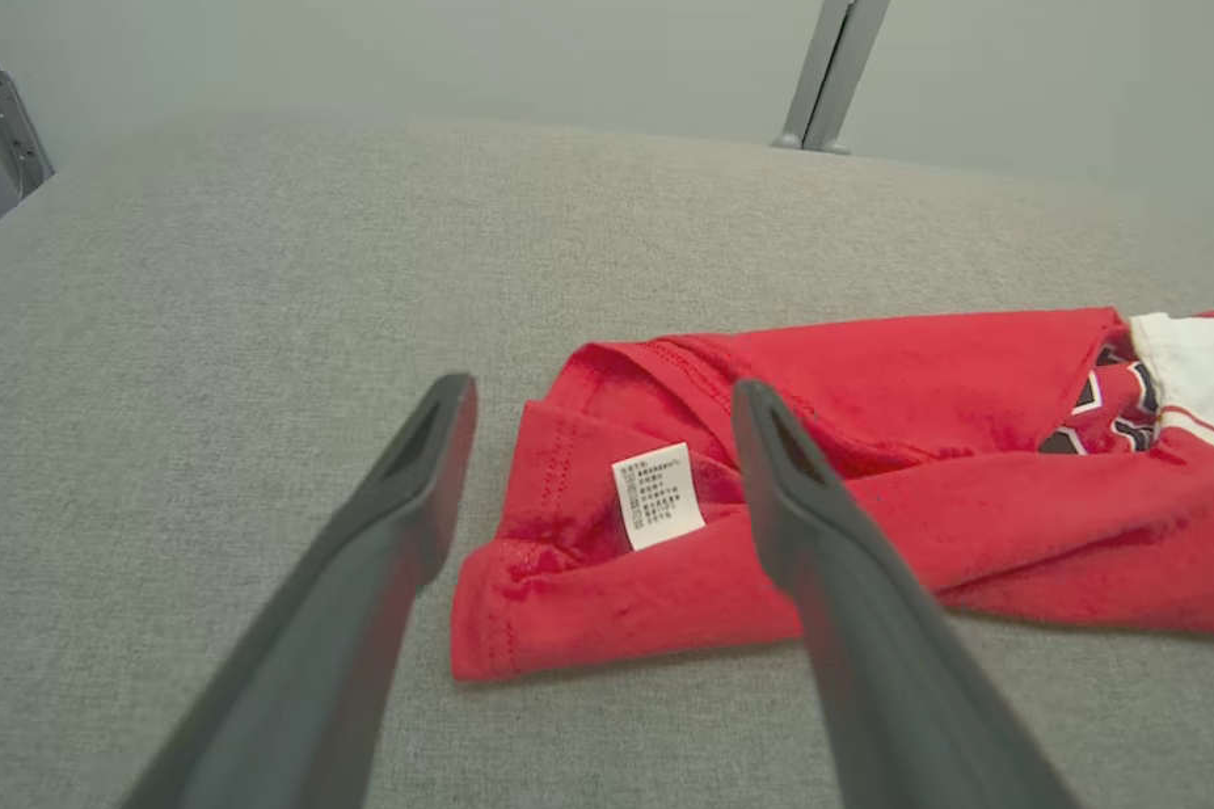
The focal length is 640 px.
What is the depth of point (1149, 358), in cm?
26.6
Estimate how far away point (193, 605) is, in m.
0.193
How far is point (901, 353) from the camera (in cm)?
27.0
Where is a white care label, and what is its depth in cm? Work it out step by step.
Position in the image: (650, 475)
Edge pixels: (620, 507), (693, 486)
Size in pixels = sqrt((693 - 620)^2 + (507 - 486)^2) = 76 px
True size ≈ 2.5 cm
Distance = focal length * true size / size in pixels = 640 * 2.5 / 76 = 21.1 cm
